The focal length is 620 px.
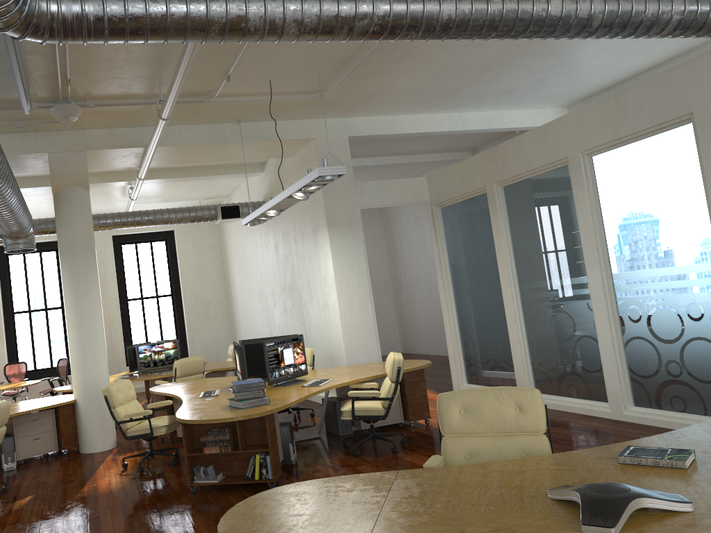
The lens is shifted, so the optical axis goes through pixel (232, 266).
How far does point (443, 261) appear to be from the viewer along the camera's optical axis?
956cm

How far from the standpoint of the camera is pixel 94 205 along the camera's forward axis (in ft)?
45.4

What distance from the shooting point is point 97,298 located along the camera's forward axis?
8.73 m

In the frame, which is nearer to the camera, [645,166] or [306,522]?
[306,522]

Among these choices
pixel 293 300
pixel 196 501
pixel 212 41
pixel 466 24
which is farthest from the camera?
pixel 293 300

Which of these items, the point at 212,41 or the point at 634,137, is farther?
the point at 634,137

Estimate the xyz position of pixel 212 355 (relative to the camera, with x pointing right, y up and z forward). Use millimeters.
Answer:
(-500, -2268, 15649)

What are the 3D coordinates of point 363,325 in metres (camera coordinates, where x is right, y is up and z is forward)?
(1.97, -0.89, 9.24)

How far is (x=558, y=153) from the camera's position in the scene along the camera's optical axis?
709cm

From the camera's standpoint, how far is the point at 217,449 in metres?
5.79

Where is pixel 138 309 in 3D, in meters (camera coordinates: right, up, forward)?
(-3.52, -1.63, 23.08)

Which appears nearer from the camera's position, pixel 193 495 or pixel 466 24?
pixel 466 24

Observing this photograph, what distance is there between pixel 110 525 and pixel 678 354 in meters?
5.60

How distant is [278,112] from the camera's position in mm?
8876

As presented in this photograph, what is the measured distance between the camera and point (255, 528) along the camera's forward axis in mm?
2636

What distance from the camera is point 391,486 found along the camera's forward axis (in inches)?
117

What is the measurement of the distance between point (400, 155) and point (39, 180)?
23.4 ft

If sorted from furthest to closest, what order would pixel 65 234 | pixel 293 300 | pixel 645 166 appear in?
pixel 293 300
pixel 65 234
pixel 645 166

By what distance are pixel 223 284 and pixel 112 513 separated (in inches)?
415

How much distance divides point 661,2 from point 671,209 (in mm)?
2239

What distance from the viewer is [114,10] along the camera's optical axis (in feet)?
11.7

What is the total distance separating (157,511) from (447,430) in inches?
112

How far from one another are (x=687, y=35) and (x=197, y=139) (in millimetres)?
5775
